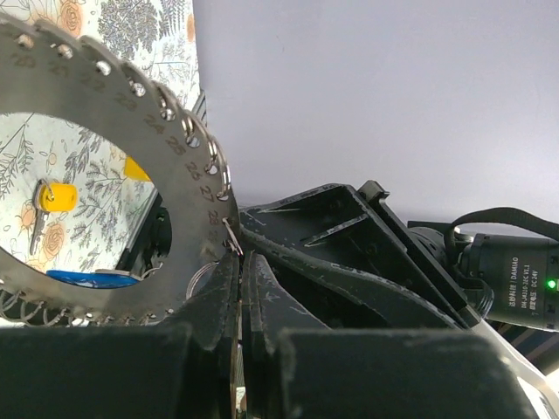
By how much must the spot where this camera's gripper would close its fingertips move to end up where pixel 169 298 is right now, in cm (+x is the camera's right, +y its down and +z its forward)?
(-3.9, 2.2, 2.5)

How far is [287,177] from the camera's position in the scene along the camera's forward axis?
0.810 meters

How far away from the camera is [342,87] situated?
0.673 meters

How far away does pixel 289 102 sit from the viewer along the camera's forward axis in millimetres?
701

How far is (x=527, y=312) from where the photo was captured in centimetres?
22.9

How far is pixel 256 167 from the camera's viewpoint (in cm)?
80.2

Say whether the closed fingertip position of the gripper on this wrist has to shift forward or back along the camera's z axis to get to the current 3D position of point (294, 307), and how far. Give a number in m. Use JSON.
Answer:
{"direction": "back", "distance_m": 0.060}

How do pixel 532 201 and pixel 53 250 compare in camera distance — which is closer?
pixel 53 250

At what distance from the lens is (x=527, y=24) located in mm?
581

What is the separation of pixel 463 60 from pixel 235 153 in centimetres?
43.6

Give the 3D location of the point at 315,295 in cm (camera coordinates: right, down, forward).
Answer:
(1.7, 4.2, 18.6)

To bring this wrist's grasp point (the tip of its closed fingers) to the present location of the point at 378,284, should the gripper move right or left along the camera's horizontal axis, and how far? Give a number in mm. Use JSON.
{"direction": "right", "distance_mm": 58}

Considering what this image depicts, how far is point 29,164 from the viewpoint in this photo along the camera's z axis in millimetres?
247

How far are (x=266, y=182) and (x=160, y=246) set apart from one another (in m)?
0.381

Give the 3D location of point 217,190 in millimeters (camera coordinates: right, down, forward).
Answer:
(-23, -7, 138)

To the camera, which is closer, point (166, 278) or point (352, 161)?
point (166, 278)

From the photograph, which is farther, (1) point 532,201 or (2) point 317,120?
(1) point 532,201

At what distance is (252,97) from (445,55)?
32.5 cm

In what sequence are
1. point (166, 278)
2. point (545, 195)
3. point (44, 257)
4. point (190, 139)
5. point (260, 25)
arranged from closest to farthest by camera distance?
point (190, 139) < point (166, 278) < point (44, 257) < point (260, 25) < point (545, 195)

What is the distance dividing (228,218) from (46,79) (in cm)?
7.7

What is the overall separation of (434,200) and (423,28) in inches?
13.54

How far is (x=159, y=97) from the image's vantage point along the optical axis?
119 millimetres

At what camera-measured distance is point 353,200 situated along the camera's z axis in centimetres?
20.5

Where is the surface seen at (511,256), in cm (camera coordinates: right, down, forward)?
(14.0, 2.8, 23.7)

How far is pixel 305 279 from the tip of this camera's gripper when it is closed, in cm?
4.5

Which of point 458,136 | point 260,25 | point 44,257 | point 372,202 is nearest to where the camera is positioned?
point 372,202

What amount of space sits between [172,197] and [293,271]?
0.224 feet
